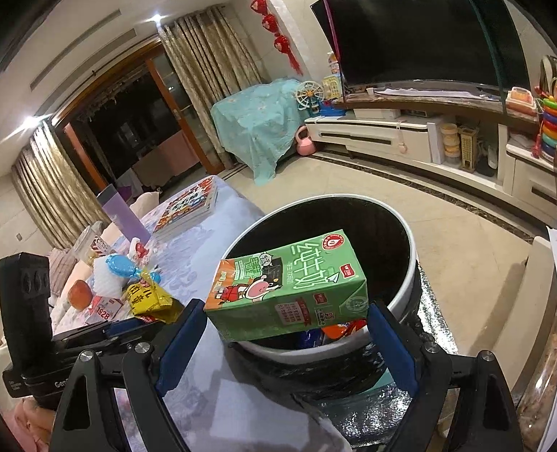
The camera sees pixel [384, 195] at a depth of 1073 mm.
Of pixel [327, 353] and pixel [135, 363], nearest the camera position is pixel [135, 363].
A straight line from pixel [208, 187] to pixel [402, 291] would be 504 mm long.
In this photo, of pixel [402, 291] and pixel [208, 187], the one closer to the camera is pixel [402, 291].
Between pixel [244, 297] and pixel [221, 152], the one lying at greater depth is pixel [221, 152].
